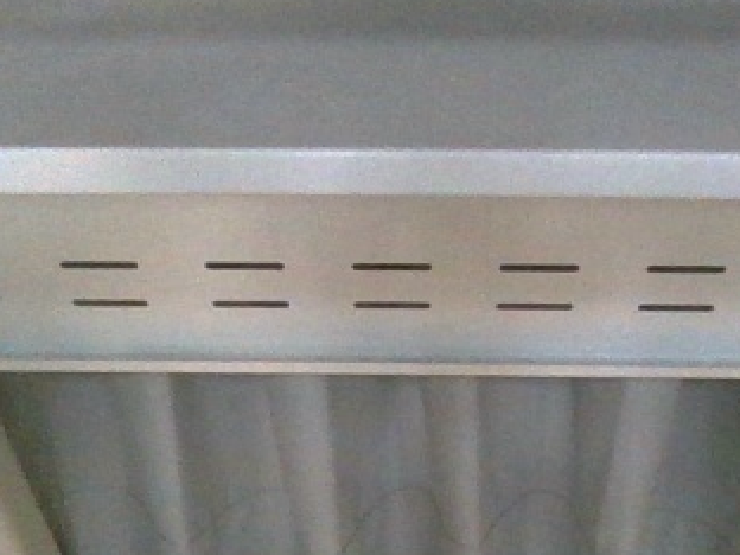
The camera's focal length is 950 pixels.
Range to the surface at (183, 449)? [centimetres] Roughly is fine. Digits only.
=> 70
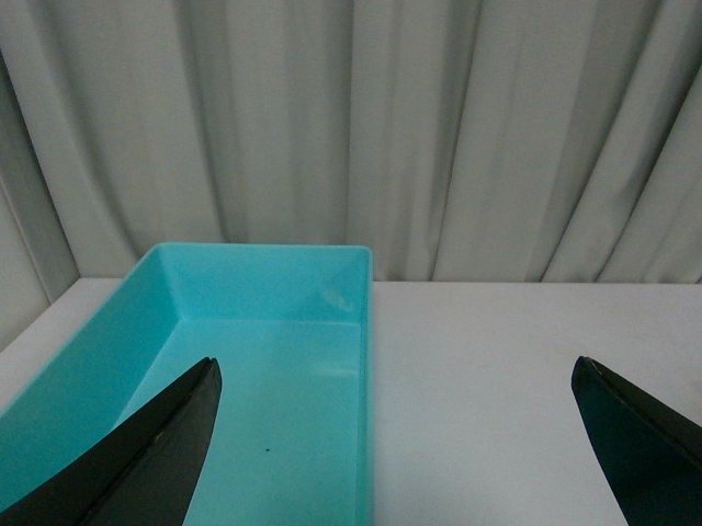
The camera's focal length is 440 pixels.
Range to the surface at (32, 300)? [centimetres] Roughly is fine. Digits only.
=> 53
